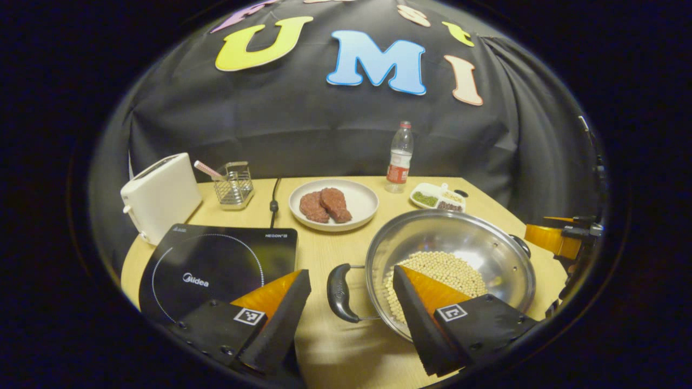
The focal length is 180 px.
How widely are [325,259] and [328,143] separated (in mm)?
420

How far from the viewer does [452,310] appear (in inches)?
2.34

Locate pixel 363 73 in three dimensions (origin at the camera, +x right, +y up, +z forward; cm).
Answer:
(5.9, 45.6, 42.9)

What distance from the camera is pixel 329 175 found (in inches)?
24.04

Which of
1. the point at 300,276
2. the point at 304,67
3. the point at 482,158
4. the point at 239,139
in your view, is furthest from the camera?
the point at 482,158

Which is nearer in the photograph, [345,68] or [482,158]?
[345,68]

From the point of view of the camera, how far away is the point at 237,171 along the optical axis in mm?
416

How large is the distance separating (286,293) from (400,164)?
0.452m

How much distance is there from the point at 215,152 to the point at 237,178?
0.267m

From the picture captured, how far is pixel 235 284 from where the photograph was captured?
154mm

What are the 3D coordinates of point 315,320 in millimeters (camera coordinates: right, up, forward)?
(-39, -188, 172)

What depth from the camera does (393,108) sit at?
0.511 meters

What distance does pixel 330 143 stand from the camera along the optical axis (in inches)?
21.60

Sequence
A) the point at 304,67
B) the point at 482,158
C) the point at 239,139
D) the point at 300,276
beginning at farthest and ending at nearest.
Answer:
the point at 482,158, the point at 239,139, the point at 304,67, the point at 300,276

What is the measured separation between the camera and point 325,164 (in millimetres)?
586

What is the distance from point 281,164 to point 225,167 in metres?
0.199

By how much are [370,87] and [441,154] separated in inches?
16.27

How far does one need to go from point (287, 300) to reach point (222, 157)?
0.612 meters

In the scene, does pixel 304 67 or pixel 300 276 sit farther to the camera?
pixel 304 67

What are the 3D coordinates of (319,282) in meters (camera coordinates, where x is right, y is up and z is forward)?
(-0.040, -0.150, 0.234)

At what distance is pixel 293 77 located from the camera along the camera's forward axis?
0.397 meters

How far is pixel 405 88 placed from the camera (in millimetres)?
474

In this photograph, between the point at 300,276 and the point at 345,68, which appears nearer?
the point at 300,276
